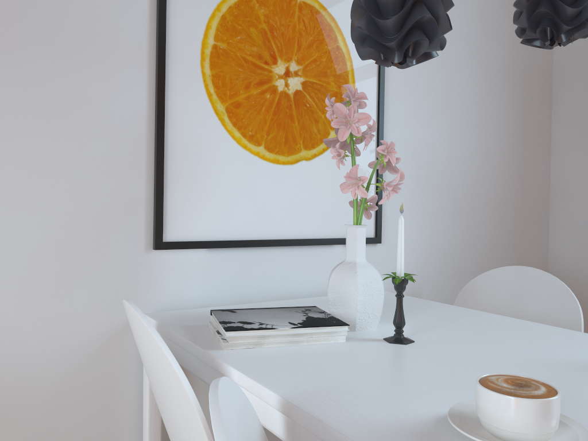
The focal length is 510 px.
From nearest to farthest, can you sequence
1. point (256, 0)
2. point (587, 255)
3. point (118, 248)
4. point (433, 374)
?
1. point (433, 374)
2. point (118, 248)
3. point (256, 0)
4. point (587, 255)

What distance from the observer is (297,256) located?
1.59 meters

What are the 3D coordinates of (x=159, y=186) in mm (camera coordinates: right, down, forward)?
(-312, -73, 1336)

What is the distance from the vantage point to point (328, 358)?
94 centimetres

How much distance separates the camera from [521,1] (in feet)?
3.68

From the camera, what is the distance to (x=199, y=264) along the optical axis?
1.42m

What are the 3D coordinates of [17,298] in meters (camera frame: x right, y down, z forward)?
(-0.61, 0.19, 1.18)

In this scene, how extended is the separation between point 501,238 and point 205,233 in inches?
53.3

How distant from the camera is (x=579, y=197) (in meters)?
2.21

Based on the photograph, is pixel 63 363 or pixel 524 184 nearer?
pixel 63 363

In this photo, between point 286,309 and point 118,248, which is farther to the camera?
point 118,248

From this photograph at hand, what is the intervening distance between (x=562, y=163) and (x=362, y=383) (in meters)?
1.92

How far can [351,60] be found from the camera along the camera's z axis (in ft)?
5.50

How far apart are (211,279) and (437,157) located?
1.01 m

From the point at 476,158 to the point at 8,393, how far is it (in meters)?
1.78

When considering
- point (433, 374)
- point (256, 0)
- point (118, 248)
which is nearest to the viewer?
point (433, 374)

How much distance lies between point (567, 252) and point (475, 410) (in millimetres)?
1880

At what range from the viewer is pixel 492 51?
6.83 feet

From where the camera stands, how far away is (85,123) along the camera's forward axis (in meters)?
1.25

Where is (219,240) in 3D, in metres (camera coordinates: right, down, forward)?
(-0.17, 0.07, 1.43)

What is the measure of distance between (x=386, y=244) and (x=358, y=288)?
68 cm

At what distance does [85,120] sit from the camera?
125 cm

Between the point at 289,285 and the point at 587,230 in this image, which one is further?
the point at 587,230
